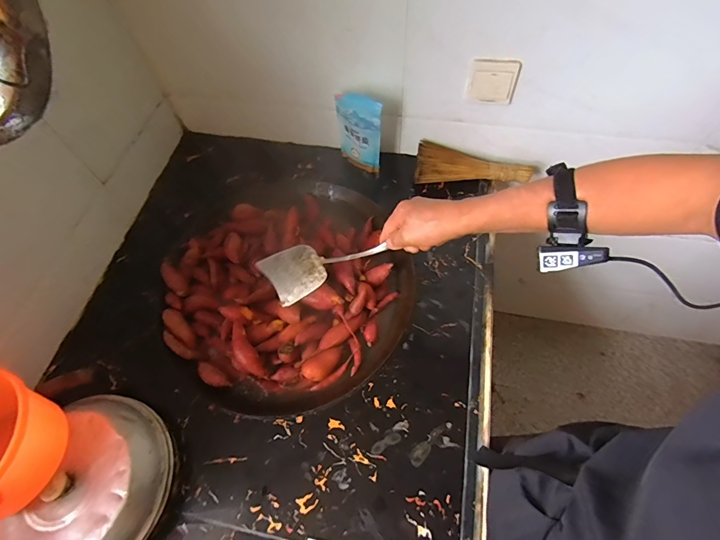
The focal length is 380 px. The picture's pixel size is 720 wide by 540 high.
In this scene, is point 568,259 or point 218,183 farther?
point 218,183

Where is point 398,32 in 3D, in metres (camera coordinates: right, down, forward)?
(0.070, -0.425, 0.681)

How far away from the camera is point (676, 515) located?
226 millimetres

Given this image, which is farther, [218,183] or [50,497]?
[218,183]

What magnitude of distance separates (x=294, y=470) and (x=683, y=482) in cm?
50.6

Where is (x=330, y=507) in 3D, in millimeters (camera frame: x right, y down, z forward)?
(-45, 357, 572)

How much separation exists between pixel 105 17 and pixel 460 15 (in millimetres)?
687

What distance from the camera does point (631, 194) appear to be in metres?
0.358

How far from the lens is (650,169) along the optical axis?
1.158 feet

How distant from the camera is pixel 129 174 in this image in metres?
0.820

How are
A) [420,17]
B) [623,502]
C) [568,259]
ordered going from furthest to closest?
[420,17]
[568,259]
[623,502]

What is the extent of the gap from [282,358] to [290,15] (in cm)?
64.0

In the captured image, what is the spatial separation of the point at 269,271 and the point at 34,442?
399 mm

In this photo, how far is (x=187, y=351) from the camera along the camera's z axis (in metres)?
0.714

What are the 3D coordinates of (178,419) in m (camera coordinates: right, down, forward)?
(-0.310, 0.256, 0.650)

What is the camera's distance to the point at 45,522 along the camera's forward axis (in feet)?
1.712

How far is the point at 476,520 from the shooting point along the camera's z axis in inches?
21.95

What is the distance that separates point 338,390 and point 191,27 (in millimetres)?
771

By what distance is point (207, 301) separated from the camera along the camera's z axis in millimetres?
766

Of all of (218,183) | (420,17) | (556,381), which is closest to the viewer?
(420,17)

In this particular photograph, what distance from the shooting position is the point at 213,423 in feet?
2.101

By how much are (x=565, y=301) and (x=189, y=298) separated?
1272mm

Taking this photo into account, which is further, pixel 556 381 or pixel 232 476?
pixel 556 381
